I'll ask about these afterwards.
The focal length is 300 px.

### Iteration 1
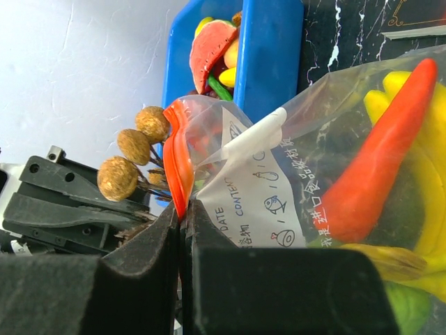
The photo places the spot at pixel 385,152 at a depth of 25.9 cm.
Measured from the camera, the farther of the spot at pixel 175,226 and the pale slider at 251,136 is the pale slider at 251,136.
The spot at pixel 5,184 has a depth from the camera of 23.6 cm.

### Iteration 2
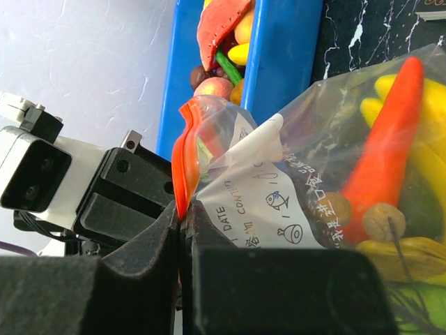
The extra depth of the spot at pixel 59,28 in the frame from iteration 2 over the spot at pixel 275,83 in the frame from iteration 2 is 18.7 cm.

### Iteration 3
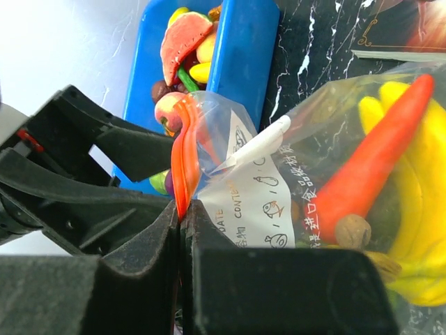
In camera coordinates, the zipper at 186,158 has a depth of 15.2 cm.
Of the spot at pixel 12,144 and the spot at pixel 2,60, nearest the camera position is the spot at pixel 12,144.
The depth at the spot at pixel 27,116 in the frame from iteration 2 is 16.6 cm.

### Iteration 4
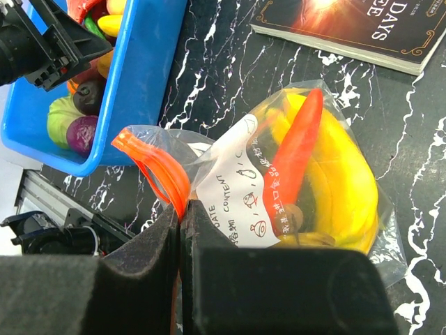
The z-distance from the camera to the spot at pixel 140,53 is 41.2 cm.
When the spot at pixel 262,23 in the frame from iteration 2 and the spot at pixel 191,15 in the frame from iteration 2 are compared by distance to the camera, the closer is the spot at pixel 262,23 in the frame from iteration 2.
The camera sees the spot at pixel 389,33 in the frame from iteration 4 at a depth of 32.2 cm.
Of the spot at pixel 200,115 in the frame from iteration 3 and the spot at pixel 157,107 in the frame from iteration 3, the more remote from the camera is the spot at pixel 157,107 in the frame from iteration 3.
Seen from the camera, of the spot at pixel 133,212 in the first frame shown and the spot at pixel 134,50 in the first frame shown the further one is the spot at pixel 134,50 in the first frame shown.
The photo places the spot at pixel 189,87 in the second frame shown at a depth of 60.8 cm.
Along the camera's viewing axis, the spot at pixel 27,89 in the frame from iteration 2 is 57.5 cm out.
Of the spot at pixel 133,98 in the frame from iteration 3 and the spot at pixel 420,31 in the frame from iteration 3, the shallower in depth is the spot at pixel 420,31 in the frame from iteration 3.
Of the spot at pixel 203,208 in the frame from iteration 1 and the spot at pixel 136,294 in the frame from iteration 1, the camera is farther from the spot at pixel 203,208 in the frame from iteration 1.
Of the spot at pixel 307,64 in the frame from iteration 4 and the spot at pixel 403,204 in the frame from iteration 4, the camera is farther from the spot at pixel 307,64 in the frame from iteration 4.
